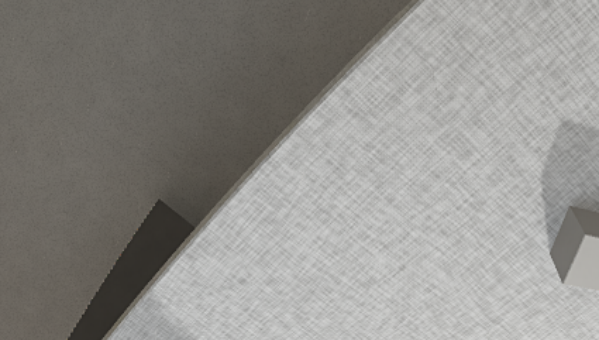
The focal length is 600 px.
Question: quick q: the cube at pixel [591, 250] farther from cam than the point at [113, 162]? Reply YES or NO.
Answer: NO

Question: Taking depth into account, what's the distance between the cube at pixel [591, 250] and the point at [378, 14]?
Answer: 78.4cm

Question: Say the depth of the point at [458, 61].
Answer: 35.1cm

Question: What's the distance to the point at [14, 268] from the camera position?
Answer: 141.7cm

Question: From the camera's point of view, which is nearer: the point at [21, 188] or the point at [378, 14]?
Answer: the point at [378, 14]

